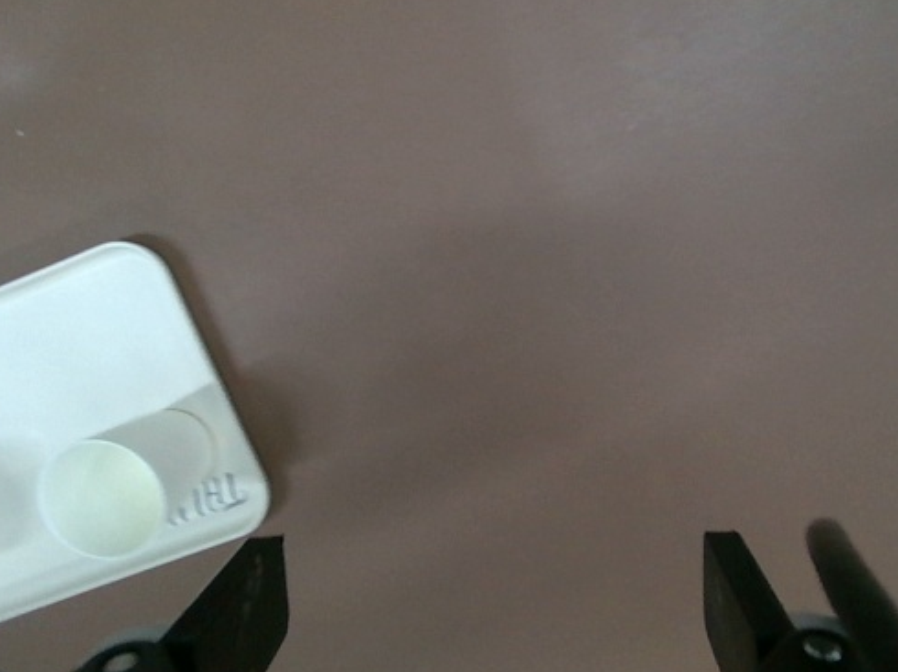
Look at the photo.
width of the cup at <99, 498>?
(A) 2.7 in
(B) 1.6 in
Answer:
A
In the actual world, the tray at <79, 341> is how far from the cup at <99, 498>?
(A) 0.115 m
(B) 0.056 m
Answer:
A
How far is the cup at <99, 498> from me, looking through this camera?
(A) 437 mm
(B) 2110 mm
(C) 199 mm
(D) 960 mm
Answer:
A
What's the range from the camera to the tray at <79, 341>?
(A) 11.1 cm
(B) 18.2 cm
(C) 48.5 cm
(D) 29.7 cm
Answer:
C
